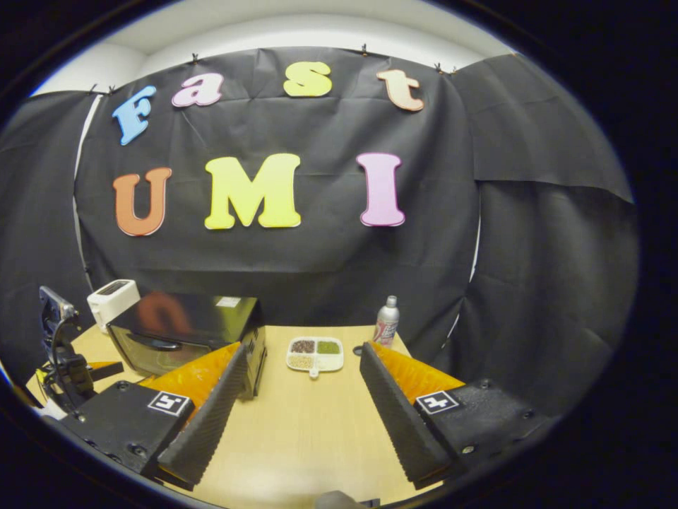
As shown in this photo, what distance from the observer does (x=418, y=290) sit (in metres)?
0.837

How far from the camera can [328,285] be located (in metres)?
0.789

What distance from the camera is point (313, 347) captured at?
1.909 ft

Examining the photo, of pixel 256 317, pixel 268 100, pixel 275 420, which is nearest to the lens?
pixel 275 420

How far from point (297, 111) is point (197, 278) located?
0.792 meters

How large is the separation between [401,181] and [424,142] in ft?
0.722

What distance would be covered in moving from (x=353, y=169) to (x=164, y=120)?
2.563 ft

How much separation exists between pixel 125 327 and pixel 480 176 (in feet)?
4.050

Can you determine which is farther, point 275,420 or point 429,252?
point 429,252

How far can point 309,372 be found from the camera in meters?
0.492

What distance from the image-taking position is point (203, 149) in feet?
2.028

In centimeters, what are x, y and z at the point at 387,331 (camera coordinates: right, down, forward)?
(14.0, 23.8, 58.3)

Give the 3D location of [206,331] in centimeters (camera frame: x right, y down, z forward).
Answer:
(-24.4, 16.8, 35.0)

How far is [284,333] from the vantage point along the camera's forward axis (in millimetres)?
661

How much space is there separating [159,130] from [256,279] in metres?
0.793

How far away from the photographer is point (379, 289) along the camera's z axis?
2.678ft

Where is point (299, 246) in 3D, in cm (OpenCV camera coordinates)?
(-13.0, -3.1, 74.7)

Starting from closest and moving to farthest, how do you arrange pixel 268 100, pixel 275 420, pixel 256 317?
1. pixel 275 420
2. pixel 256 317
3. pixel 268 100

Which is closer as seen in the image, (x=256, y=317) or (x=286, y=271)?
(x=256, y=317)

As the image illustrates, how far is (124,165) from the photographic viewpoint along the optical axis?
51.0 cm

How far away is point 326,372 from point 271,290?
1.297 ft

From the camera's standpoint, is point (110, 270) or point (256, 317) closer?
point (256, 317)

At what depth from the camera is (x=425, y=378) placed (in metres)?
0.096
